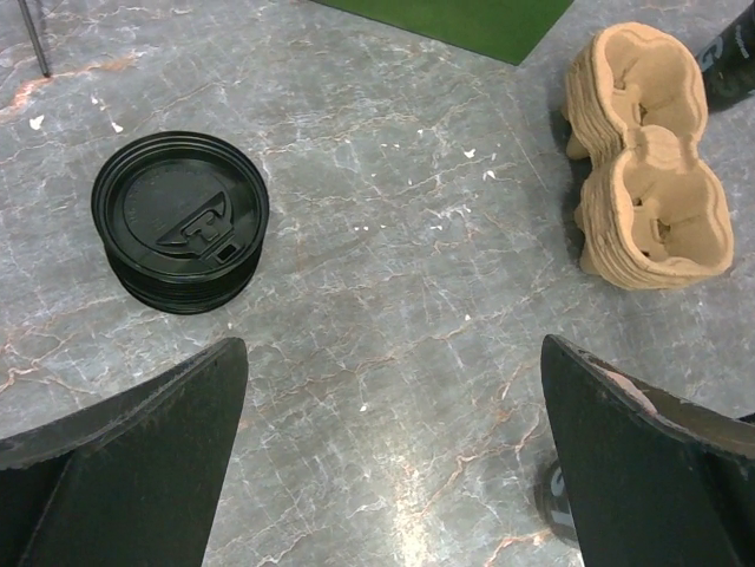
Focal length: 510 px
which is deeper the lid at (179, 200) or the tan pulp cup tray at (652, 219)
The tan pulp cup tray.
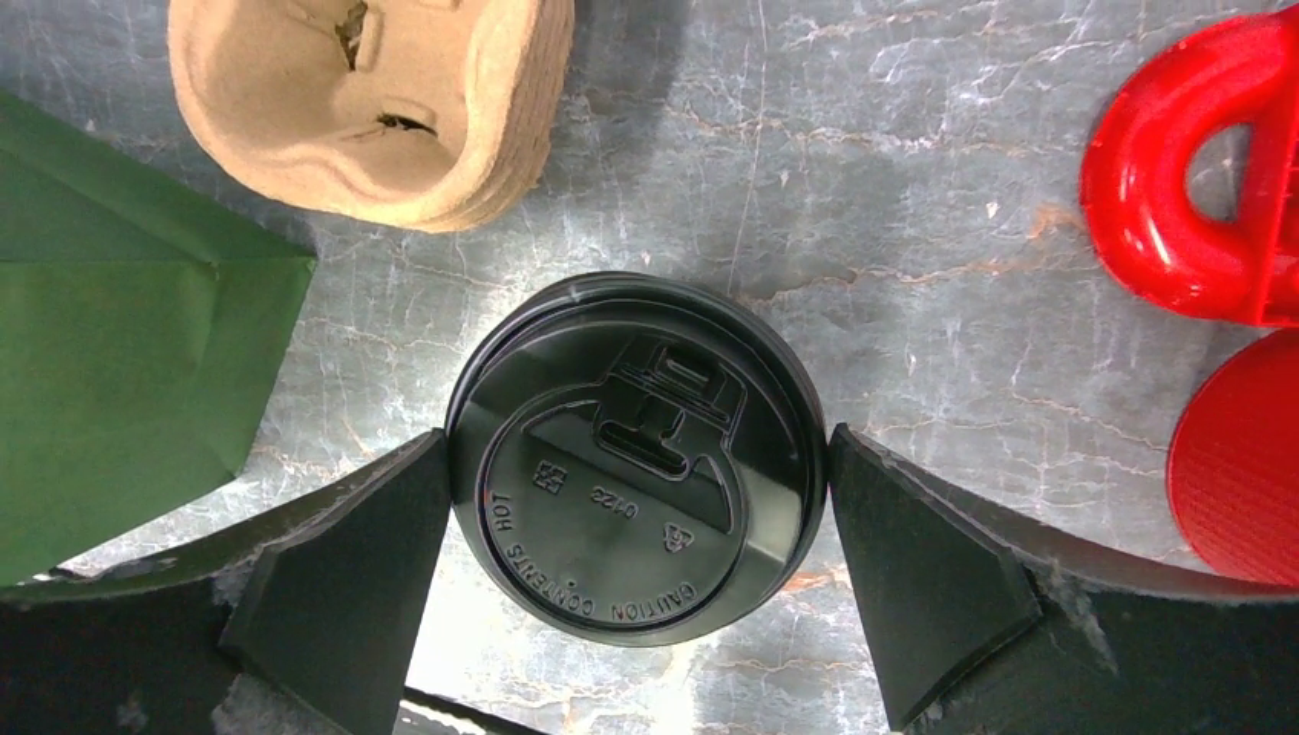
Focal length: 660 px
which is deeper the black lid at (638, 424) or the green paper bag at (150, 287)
The green paper bag.
